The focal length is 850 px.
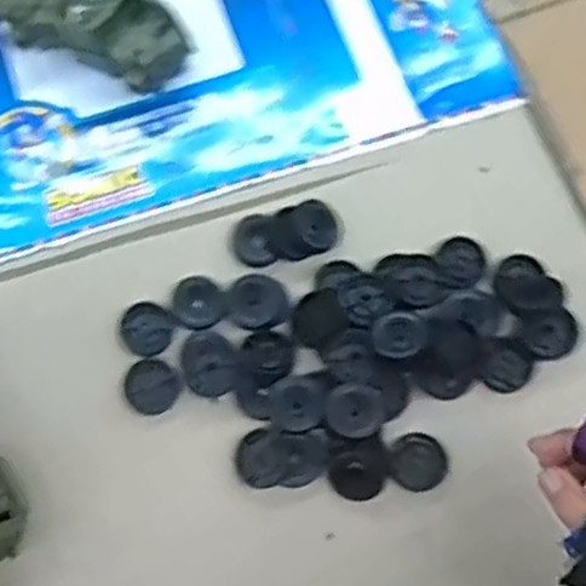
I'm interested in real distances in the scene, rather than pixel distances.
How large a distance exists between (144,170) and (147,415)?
0.217m

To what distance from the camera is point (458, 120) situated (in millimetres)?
754

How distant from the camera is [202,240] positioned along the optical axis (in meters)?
0.692

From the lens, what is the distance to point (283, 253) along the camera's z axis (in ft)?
2.295

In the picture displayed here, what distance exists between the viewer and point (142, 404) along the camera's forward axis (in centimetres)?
65.2

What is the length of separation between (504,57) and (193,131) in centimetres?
27.5

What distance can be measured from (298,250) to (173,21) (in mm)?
213

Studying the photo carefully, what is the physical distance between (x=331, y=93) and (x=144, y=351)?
27.6cm

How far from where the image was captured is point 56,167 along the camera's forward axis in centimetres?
73.2

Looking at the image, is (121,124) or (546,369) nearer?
(546,369)

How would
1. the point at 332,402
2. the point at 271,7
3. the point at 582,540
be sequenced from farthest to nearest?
the point at 271,7 → the point at 332,402 → the point at 582,540

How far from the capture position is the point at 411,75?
767 millimetres

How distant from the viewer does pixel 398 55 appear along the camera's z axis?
77.3cm

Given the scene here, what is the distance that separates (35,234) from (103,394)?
0.504ft

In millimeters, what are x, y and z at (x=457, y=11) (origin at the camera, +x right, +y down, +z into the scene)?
(144, -247, 786)

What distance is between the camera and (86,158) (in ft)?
2.413

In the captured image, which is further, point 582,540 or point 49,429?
point 49,429

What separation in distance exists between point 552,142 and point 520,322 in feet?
0.576

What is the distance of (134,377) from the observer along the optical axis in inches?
25.92

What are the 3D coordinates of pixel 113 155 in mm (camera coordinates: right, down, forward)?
(-155, -117, 737)

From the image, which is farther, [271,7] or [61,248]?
[271,7]

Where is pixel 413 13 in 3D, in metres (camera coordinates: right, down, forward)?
(0.106, -0.245, 0.785)

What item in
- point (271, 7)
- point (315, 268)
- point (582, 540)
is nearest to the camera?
point (582, 540)
